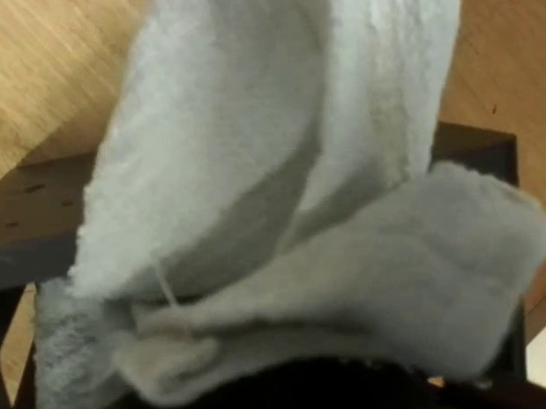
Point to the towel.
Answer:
(228, 148)

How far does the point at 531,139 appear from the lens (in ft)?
1.004

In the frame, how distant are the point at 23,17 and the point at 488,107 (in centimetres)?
19.7

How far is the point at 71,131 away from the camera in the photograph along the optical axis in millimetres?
258

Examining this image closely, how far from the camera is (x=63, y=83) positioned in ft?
0.831

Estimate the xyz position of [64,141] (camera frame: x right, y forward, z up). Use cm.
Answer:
(-8.5, 25.8, 2.6)

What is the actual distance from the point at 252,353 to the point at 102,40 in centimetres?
18.1

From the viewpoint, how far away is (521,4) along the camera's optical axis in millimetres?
292

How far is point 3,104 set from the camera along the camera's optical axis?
24.9 centimetres

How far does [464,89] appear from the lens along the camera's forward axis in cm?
29.4

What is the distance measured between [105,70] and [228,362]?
177mm

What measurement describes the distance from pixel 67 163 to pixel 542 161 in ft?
0.682

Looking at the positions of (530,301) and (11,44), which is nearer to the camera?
(11,44)

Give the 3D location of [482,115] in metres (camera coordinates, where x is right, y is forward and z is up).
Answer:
(0.088, 0.298, 0.037)

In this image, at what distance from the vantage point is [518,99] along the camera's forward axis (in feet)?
0.987

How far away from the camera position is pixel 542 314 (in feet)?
1.046
